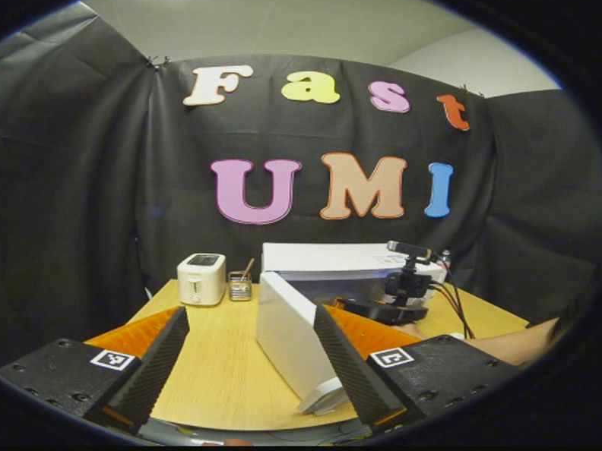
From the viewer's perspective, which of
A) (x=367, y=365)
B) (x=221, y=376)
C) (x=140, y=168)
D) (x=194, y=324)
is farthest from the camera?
(x=140, y=168)

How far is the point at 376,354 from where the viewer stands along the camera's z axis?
79mm

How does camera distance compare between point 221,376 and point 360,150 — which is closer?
point 221,376

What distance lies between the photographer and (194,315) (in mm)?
618

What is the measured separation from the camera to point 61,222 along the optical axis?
42.8 centimetres

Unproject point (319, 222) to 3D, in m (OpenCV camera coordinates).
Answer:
(0.070, -0.011, 0.897)

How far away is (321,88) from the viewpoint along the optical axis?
82.1 centimetres

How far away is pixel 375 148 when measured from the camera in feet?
2.916

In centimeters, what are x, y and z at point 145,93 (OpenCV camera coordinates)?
(-60.9, -63.1, 70.6)

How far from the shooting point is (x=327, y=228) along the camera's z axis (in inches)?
35.65

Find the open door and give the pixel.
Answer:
[289,335]

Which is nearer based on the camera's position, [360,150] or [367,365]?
[367,365]

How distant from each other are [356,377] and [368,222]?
885 mm

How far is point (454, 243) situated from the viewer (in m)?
0.897

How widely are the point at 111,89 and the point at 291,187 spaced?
792 millimetres

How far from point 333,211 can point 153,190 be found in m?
0.686

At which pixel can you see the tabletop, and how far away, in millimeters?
[220,366], 422 millimeters

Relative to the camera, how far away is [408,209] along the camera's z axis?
3.085ft

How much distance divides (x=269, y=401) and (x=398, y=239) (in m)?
0.825
